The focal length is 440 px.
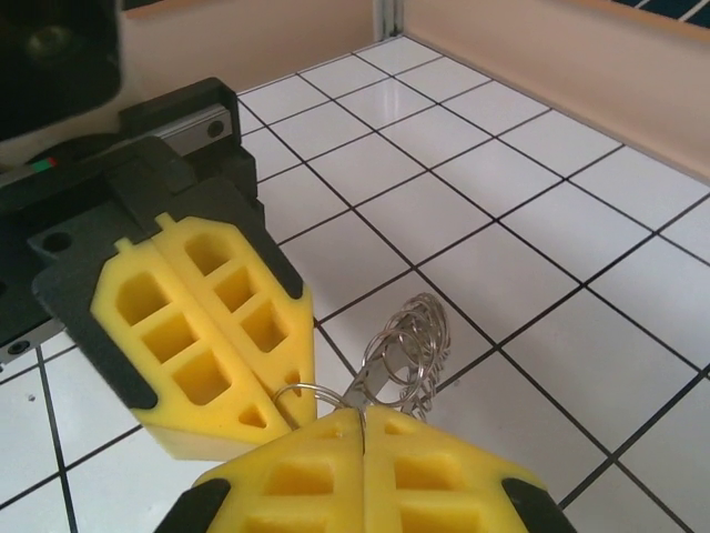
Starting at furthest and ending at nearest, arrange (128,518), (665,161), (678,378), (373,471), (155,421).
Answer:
(665,161), (678,378), (128,518), (155,421), (373,471)

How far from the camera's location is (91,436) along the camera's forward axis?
1.002ft

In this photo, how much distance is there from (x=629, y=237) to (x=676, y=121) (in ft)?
0.57

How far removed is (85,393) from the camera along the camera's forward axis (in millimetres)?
328

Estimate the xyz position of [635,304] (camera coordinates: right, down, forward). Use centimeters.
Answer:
(22.4, 2.7, 34.7)

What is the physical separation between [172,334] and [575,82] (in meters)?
0.59

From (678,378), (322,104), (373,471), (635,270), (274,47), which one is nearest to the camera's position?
(373,471)

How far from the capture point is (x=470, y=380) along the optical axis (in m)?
0.32

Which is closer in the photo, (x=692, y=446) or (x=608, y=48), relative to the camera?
(x=692, y=446)

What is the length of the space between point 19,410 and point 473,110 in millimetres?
551

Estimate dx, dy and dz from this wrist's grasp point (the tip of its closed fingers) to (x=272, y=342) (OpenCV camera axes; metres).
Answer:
(-0.024, -0.015, 0.025)

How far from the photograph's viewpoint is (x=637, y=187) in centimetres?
43.8

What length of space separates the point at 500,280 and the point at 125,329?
1.073 ft

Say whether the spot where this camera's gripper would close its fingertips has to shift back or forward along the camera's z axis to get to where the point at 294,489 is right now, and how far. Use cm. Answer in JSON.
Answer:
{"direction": "back", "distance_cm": 2.0}

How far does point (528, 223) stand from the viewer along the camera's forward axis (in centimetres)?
41.4

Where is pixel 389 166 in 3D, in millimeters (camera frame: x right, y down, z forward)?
(39, -116, 486)

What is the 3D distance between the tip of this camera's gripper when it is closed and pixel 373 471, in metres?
0.03

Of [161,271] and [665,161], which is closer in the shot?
[161,271]

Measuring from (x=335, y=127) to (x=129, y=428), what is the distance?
39.9cm

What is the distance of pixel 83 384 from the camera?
0.33 metres

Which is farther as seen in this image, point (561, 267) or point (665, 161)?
point (665, 161)

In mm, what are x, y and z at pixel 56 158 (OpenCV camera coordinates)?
(-76, -29, 111)

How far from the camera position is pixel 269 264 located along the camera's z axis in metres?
0.11

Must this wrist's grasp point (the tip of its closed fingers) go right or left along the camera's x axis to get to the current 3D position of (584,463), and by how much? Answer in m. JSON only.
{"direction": "right", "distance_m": 0.142}

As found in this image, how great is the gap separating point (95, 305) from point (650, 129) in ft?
1.89

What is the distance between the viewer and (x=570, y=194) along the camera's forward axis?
0.44 meters

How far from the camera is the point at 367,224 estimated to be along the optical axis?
16.82 inches
